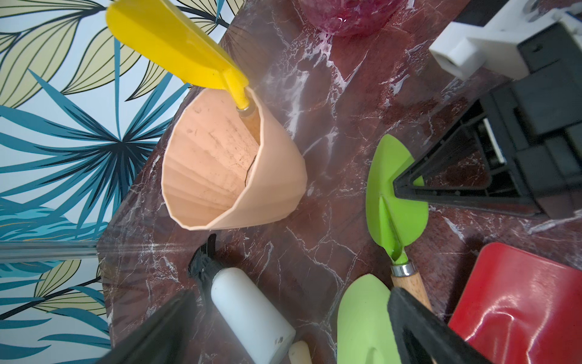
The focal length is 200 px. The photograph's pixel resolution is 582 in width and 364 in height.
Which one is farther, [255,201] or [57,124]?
[57,124]

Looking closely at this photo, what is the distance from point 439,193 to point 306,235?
0.15 m

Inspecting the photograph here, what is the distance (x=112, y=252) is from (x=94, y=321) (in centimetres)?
15.0

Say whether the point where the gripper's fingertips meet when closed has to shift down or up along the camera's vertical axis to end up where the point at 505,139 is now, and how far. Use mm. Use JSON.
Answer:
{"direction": "up", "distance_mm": 70}

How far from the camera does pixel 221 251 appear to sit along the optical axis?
0.32 m

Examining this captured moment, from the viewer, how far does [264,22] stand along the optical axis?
1.274ft

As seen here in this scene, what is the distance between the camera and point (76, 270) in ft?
1.74

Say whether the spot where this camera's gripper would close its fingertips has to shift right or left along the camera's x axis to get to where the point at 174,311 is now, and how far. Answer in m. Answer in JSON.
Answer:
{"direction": "left", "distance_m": 0.046}

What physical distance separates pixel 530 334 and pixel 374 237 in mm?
120

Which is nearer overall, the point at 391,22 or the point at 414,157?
the point at 414,157

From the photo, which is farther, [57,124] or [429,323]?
[57,124]

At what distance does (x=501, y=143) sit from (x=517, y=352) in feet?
0.51

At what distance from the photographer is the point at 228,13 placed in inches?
18.32

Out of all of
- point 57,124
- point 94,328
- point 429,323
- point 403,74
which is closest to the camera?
point 429,323

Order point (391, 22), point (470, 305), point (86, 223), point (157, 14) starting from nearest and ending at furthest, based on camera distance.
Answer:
point (157, 14), point (470, 305), point (391, 22), point (86, 223)

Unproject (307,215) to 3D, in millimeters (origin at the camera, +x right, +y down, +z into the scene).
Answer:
(22, 42, 261)

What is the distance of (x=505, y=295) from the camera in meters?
0.16

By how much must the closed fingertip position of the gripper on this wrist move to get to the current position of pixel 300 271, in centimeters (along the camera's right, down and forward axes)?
(1.2, 5.3, 15.4)

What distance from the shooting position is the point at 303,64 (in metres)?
0.32

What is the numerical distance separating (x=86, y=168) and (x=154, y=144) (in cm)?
14.6

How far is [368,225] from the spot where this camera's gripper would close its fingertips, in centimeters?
12.2

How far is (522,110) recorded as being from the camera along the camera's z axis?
96mm

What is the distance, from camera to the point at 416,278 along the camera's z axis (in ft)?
0.54

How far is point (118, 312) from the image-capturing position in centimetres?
42.3

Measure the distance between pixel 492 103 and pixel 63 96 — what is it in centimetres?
61.1

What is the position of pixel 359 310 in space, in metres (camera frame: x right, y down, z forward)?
(0.070, 0.122, 0.206)

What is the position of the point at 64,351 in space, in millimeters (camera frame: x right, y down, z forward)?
(-458, 323, 411)
